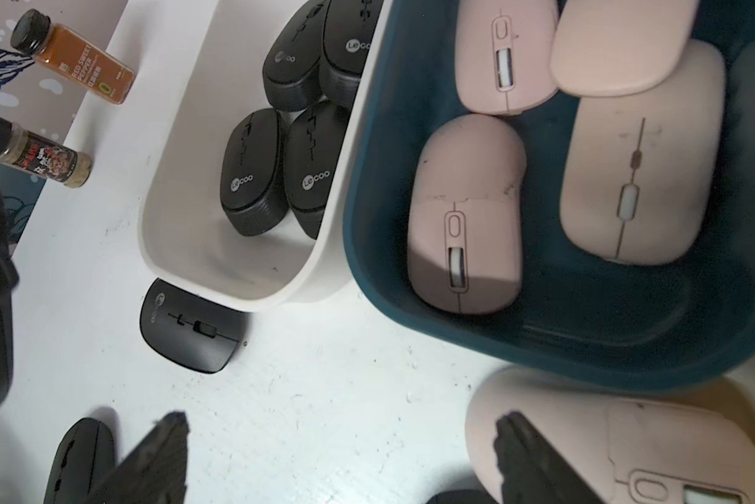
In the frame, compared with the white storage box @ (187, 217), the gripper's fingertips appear lower.
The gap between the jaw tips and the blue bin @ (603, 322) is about 15.9 cm.
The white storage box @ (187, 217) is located 25.6 cm from the end effector's fingertips.
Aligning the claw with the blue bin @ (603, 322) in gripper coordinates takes 12.2 cm right and 5.0 cm down.
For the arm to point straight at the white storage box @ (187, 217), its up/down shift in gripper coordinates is 6.9 cm down.
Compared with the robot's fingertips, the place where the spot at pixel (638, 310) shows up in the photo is higher.
